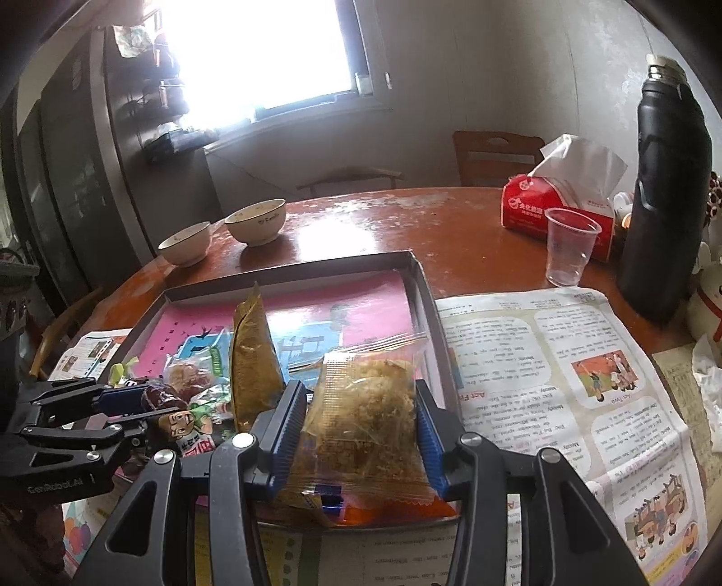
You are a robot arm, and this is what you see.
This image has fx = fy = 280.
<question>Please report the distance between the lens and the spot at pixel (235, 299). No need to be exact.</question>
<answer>Approx. 29cm.</answer>
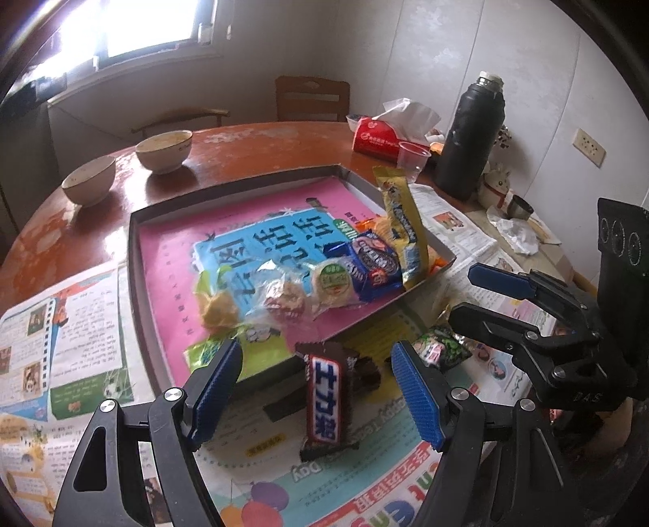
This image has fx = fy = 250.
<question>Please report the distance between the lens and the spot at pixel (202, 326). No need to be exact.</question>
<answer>Approx. 17cm.</answer>
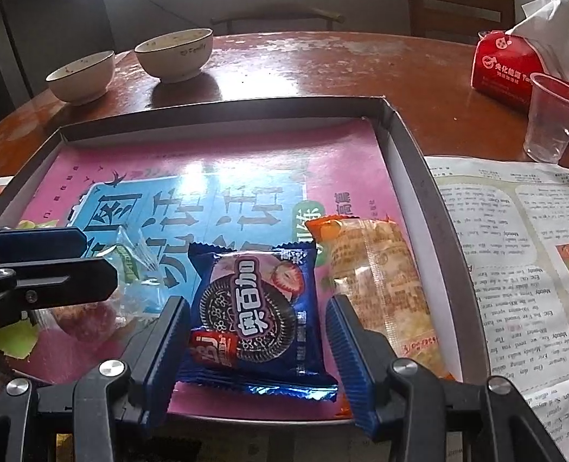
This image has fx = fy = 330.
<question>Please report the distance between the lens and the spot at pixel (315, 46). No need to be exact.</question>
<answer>Approx. 50cm.</answer>
